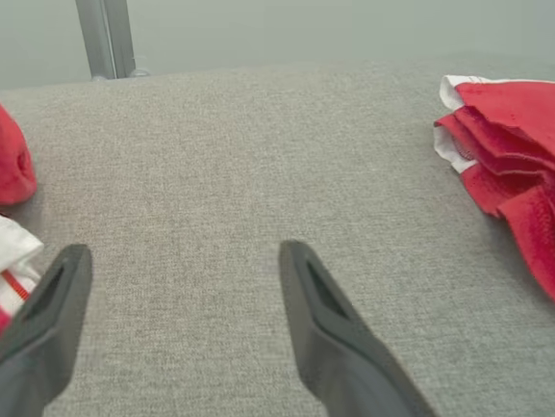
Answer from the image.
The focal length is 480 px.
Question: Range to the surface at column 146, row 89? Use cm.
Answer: roughly 36.1 cm

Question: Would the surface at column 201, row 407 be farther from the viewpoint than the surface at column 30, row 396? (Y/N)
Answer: Y

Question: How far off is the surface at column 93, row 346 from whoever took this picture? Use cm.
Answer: roughly 17.1 cm

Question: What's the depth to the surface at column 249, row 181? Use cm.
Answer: roughly 26.0 cm

